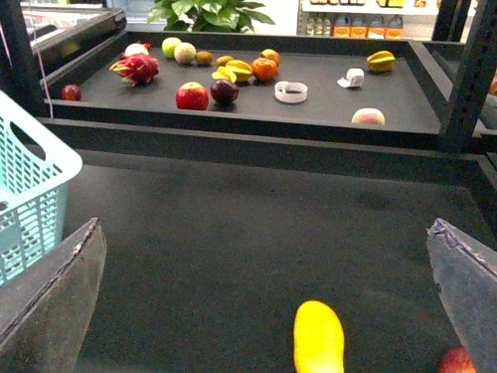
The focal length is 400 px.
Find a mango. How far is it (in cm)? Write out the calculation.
Position in the image: (318, 339)
Opposite edges: (293, 336), (344, 336)
Apparent size = 344 - 293 = 51 px
Physical size ≈ 6.5 cm
Depth = focal length × physical size / apparent size = 400 × 6.5 / 51 = 51.0 cm
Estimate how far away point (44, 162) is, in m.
0.55
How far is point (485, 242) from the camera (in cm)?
67.6
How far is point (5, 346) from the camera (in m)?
0.06
